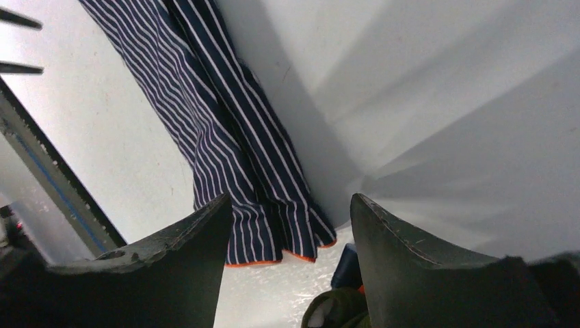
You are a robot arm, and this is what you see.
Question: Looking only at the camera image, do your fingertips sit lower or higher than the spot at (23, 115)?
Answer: lower

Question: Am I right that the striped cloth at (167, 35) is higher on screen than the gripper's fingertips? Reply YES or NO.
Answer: YES

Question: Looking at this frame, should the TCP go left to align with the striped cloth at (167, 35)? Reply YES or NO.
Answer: YES

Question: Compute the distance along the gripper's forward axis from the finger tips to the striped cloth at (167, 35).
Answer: 80 millimetres

